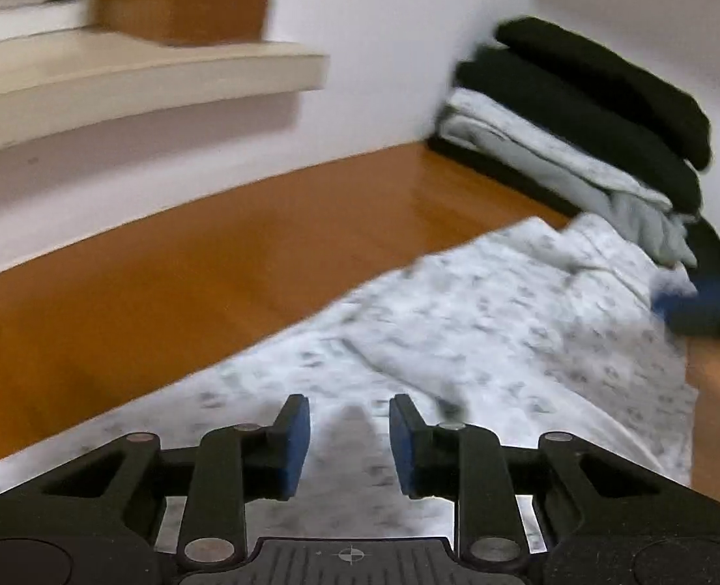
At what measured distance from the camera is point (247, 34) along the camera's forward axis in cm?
27.4

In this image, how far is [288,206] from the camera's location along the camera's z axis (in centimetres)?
36.2

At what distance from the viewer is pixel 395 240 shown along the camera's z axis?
358 millimetres

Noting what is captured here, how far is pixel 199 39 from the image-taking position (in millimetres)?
250

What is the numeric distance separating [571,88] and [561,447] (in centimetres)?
54.0

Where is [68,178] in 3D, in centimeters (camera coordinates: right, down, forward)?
(-16.8, -6.6, 24.0)

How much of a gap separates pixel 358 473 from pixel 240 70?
0.228m

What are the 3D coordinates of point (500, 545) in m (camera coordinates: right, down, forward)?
(0.020, 0.036, 0.061)

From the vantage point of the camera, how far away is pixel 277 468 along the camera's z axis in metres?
0.091

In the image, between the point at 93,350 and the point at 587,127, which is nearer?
the point at 93,350

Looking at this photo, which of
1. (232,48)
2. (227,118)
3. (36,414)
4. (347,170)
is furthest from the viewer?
(347,170)

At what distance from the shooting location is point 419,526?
16.5 centimetres

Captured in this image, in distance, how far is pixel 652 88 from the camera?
47.4cm

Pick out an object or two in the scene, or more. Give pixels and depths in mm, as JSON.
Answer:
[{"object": "wooden table", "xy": [159, 293], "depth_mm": 250}]

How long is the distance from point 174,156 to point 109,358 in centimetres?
15.5

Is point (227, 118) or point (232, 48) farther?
point (227, 118)

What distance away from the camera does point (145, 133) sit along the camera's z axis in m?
0.272

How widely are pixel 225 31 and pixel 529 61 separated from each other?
1.363 ft
